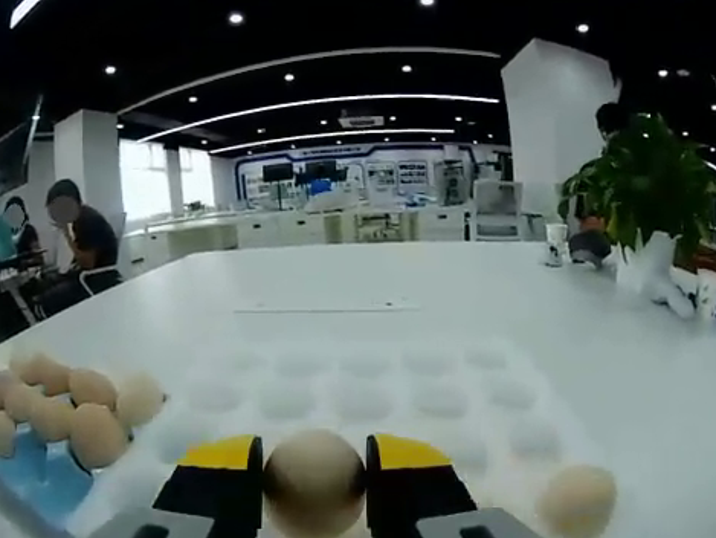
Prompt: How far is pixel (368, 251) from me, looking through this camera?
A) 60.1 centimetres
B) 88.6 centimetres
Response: B

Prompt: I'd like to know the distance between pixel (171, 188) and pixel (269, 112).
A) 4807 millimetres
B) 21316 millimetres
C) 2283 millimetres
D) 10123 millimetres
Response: C

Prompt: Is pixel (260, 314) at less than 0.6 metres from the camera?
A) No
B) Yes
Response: B

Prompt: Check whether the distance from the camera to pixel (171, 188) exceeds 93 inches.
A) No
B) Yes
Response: B

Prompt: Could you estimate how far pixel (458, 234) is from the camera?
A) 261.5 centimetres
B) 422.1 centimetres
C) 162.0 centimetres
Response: A

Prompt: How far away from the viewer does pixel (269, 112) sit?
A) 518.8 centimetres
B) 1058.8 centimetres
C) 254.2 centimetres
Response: A

